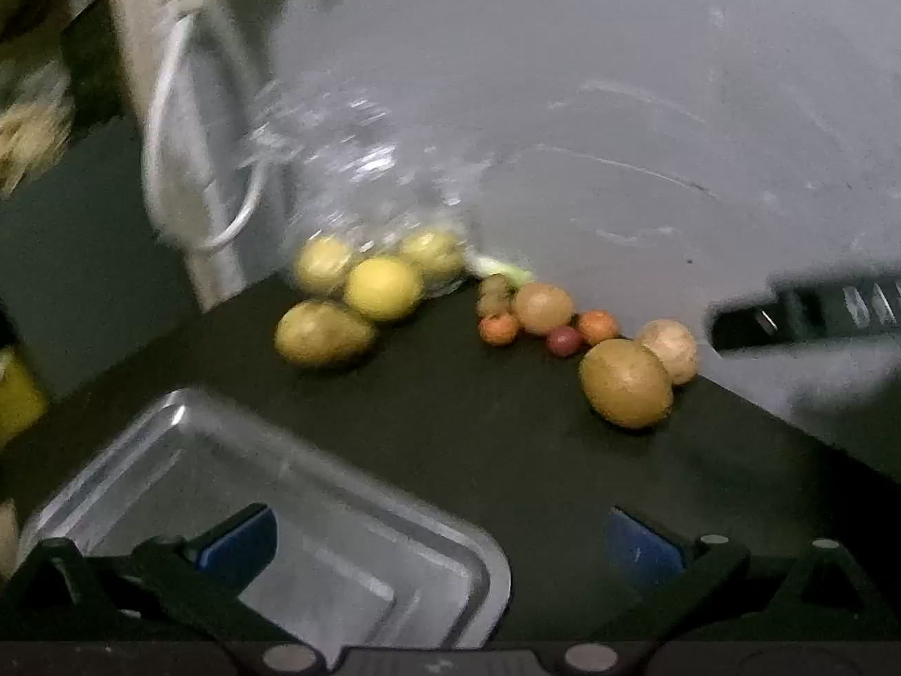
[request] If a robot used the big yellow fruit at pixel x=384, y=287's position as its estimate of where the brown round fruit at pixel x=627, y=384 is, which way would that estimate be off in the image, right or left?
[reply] Left
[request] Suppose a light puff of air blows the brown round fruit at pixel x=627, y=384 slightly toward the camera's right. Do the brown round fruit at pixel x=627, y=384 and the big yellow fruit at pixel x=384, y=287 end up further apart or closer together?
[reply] Further apart
